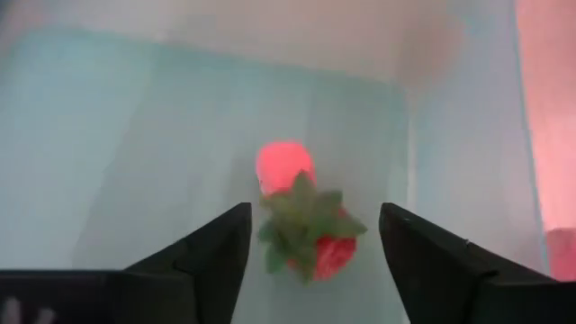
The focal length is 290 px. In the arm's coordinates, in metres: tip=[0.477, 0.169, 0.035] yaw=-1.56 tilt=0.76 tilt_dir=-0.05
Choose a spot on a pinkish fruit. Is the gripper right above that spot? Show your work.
Pinkish fruit: pixel (284, 166)
Going straight down, the gripper lands at: (314, 220)
Gap right in the picture ≈ -0.012 m
Gap up in the picture ≈ 0.025 m
Picture right, in the arm's axes = (cos(yaw), sin(yaw)) = (cos(-1.56), sin(-1.56)) = (0.011, -1.000)
Picture up, in the arm's axes = (-sin(yaw), cos(yaw)) = (1.000, 0.011)
Move = gap right · picture right + gap up · picture up = -0.012 · (0.011, -1.000) + 0.025 · (1.000, 0.011) = (0.025, 0.012) m
New position = tip + move = (0.477, 0.169) + (0.025, 0.012) = (0.502, 0.181) m
Distance to move = √(0.025² + 0.012²) = 0.028 m
Lined up (within 0.02 m)? 0.028 ≥ 0.02, so no
